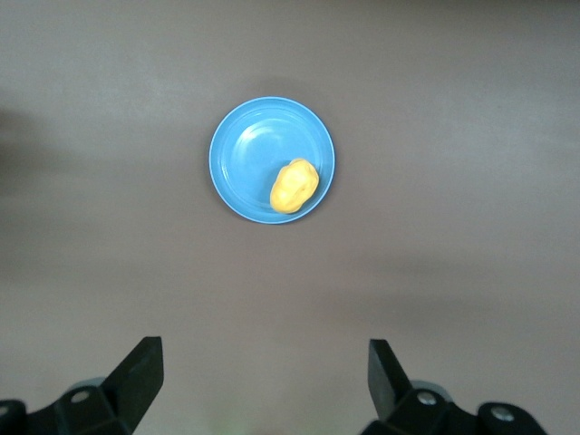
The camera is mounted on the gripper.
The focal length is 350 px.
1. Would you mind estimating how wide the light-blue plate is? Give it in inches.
about 7.9 inches
